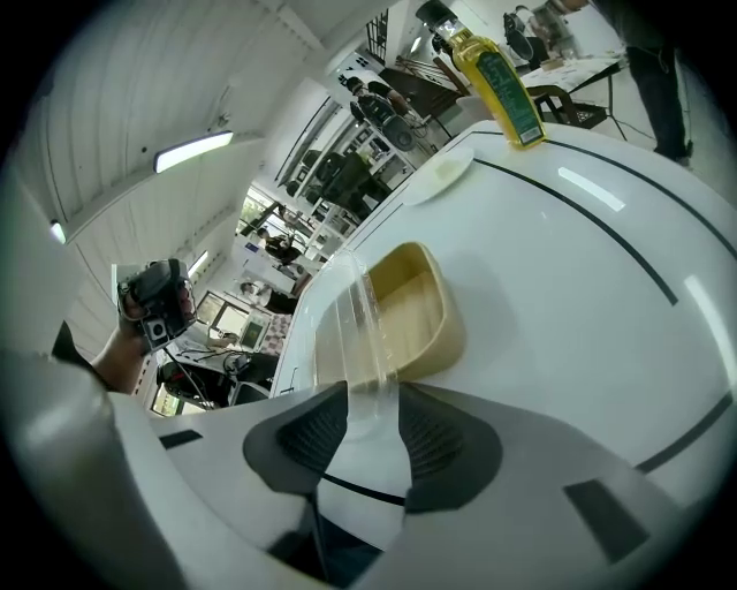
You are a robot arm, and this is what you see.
Query: Which object, the point at (221, 300) or the point at (374, 172), has more distance to the camera?
Result: point at (221, 300)
Query: Compute the norm of the vector from the point at (507, 331) to the point at (486, 219). Use millimeters.
Result: 120
Query: Check whether the point at (507, 331) lies at a greater depth than the point at (400, 265). Yes or no?
Result: no
Query: Give me the range from the camera to the point at (486, 219). Use millimeters.
Result: 151
